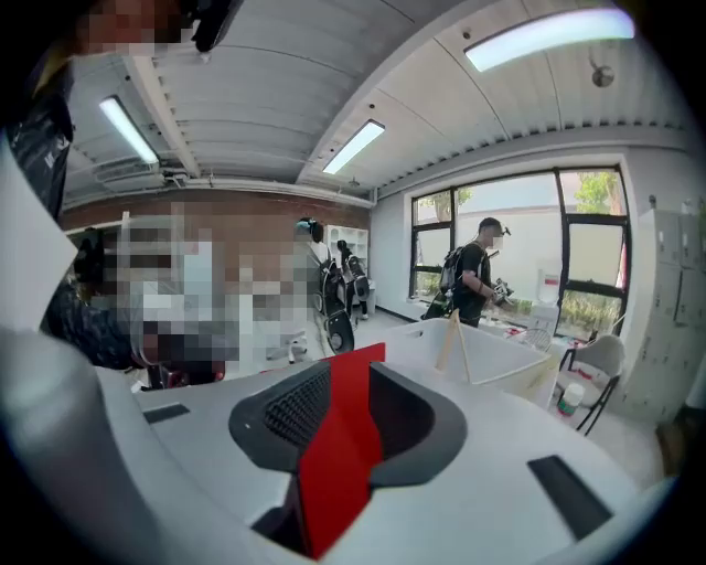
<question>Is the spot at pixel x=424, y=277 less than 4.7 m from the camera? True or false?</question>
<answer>True</answer>
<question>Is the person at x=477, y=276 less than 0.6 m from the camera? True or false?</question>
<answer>False</answer>
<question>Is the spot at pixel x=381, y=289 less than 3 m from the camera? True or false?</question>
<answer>False</answer>
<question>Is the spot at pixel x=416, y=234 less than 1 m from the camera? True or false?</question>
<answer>False</answer>
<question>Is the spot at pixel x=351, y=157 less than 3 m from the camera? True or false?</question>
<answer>True</answer>
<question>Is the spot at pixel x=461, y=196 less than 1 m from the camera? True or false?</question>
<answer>False</answer>
